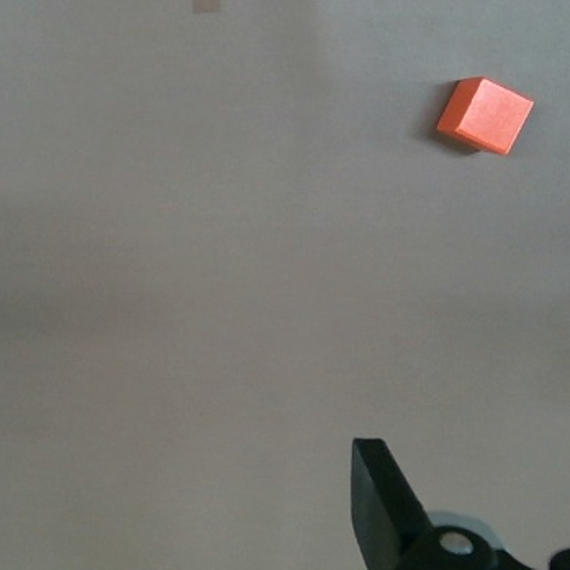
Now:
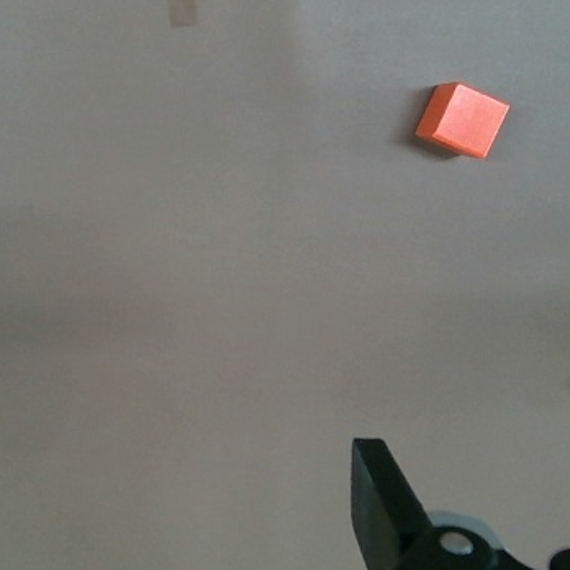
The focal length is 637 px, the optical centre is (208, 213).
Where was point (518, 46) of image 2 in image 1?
[543, 42]
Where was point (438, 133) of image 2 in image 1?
[460, 128]
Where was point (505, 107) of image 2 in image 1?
[529, 103]
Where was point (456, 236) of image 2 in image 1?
[473, 233]
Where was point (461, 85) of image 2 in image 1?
[485, 81]
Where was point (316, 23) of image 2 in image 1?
[341, 13]
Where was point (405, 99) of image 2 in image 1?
[427, 92]
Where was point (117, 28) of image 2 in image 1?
[138, 13]
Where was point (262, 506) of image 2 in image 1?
[270, 498]
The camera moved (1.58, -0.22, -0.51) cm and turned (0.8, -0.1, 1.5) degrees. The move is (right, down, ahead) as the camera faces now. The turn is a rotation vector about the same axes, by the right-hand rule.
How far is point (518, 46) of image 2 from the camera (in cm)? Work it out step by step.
In image 1: (543, 42)
Lens distortion: small
Corrected for the turn = (543, 42) rotated by (-0.8, 0.1, -1.5) degrees = (539, 43)
Parallax in x = 539 - 518 = 21 px
Pixels from centre = 539 - 208 = 331 px
Depth = (focal length * move right - pixels from centre * move ahead) / parallax = (637 * 1.58 - 331 * (-0.51)) / 21 = (1006.46 - (-168.81)) / 21 = 1175.27 / 21 = 56.0 cm
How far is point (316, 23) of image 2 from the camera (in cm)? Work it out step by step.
In image 1: (341, 13)
Lens distortion: small
Corrected for the turn = (341, 13) rotated by (-0.8, 0.1, -1.5) degrees = (336, 19)
Parallax in x = 336 - 316 = 20 px
Pixels from centre = 336 - 208 = 128 px
Depth = (focal length * move right - pixels from centre * move ahead) / parallax = (637 * 1.58 - 128 * (-0.51)) / 20 = (1006.46 - (-65.28)) / 20 = 1071.74 / 20 = 53.6 cm
